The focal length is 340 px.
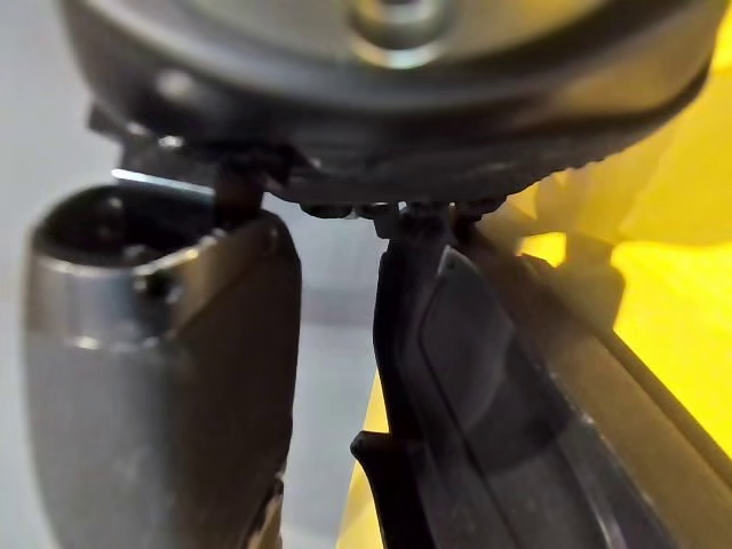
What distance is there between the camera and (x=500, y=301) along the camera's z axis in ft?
0.30

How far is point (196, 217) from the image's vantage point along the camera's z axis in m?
0.05

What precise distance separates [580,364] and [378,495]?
0.08 meters

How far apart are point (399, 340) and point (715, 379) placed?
0.09 metres

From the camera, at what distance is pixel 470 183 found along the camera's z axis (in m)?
0.07

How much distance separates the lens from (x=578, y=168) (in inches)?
5.38

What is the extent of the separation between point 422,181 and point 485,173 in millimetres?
12

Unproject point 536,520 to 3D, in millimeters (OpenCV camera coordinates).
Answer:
(37, 54, 77)

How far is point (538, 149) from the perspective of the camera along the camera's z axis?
6.0cm

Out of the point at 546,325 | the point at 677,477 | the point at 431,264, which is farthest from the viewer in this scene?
the point at 431,264

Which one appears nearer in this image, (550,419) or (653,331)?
(550,419)

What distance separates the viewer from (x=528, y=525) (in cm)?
7.9

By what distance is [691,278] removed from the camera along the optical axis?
0.320ft

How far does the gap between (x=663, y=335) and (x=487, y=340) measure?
0.06m

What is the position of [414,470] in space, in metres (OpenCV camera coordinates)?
(0.014, 0.064, 0.116)

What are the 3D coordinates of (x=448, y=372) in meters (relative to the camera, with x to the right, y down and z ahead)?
(0.024, 0.029, 0.108)

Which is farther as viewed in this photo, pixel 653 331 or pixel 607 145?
pixel 653 331

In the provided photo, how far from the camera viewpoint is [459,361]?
0.10 metres

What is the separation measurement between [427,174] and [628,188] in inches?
3.74

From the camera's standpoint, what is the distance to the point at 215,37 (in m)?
0.04

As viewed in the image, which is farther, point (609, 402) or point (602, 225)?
point (602, 225)

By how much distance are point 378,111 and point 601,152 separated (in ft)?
0.15

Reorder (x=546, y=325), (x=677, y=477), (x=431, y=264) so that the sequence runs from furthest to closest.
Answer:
(x=431, y=264) > (x=546, y=325) > (x=677, y=477)
